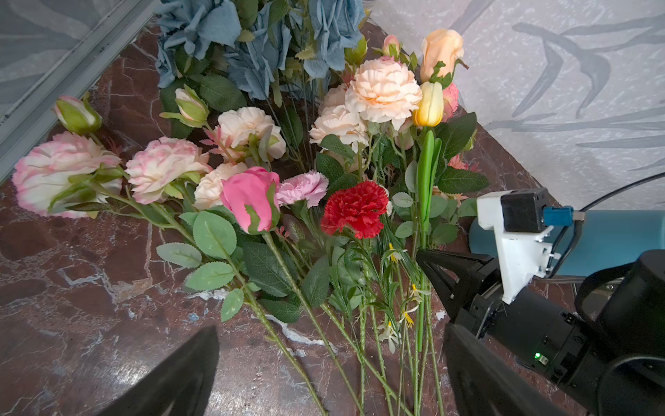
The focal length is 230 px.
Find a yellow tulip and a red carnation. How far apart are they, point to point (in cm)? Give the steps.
Yellow tulip: pixel (428, 116), depth ≈ 25.1 cm
Red carnation: pixel (356, 205), depth ≈ 22.9 cm
Difference across the image ≈ 12.0 cm
Depth difference = 25.1 − 22.9 = 2.2 cm
Distance = √(difference across the image² + depth difference²) = √(12.0² + 2.2²) = 12.2 cm
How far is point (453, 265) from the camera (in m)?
0.256
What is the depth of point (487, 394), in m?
0.070
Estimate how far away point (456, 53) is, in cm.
26.1
